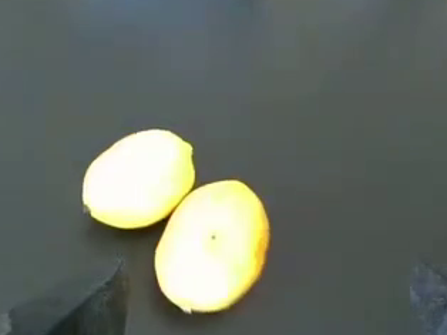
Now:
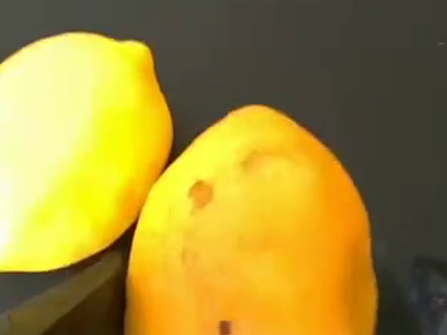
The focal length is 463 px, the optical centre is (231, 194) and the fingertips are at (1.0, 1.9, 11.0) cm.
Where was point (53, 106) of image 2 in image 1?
[149, 157]
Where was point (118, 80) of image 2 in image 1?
[177, 155]
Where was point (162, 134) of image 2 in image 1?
[188, 183]
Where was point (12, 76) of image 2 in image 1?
[130, 141]
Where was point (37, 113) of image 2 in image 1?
[142, 158]
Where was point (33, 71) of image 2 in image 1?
[141, 142]
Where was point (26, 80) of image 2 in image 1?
[135, 146]
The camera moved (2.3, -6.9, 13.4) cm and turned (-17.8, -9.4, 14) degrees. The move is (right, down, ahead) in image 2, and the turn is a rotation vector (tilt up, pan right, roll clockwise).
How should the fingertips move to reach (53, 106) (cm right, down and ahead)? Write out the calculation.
Match in image 1: (149, 157)
Lens distortion: small
Corrected for the turn = (149, 157) rotated by (17.8, 9.4, -14) degrees = (198, 20)
Parallax in x = 198 − 53 = 145 px
Pixels from centre = 198 − 231 = -33 px
Depth = (focal length × move right − pixels from centre × move ahead) ÷ parallax = (463 × 2.3 − (-33) × 13.4) ÷ 145 = (1064.9 − (-442.2)) ÷ 145 = 1507.1 ÷ 145 = 10.4 cm
Right of the camera = (x − centre x) × depth ÷ focal length = (53 − 231) × 10.4 ÷ 463 = -4.0 cm
Down from the camera = (y − centre y) × depth ÷ focal length = (106 − 194) × 10.4 ÷ 463 = -2.0 cm
From the fingertips = (right, down, depth) − fingertips = (-4.0, -2.0, 10.4) − (1.0, 1.9, 11.0) = (-5.0, -3.9, -0.6) cm
If I closed now, would that point be between the fingertips? no
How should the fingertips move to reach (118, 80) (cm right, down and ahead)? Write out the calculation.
Match in image 1: (177, 155)
Lens distortion: small
Corrected for the turn = (177, 155) rotated by (17.8, 9.4, -14) degrees = (225, 9)
Parallax in x = 225 − 118 = 107 px
Pixels from centre = 225 − 231 = -6 px
Depth = (focal length × move right − pixels from centre × move ahead) ÷ parallax = (463 × 2.3 − (-6) × 13.4) ÷ 107 = (1064.9 − (-80.4)) ÷ 107 = 1145.3 ÷ 107 = 10.7 cm
Right of the camera = (x − centre x) × depth ÷ focal length = (118 − 231) × 10.7 ÷ 463 = -2.6 cm
Down from the camera = (y − centre y) × depth ÷ focal length = (80 − 194) × 10.7 ÷ 463 = -2.6 cm
From the fingertips = (right, down, depth) − fingertips = (-2.6, -2.6, 10.7) − (1.0, 1.9, 11.0) = (-3.6, -4.5, -0.3) cm
If I closed now, would that point be between the fingertips? no
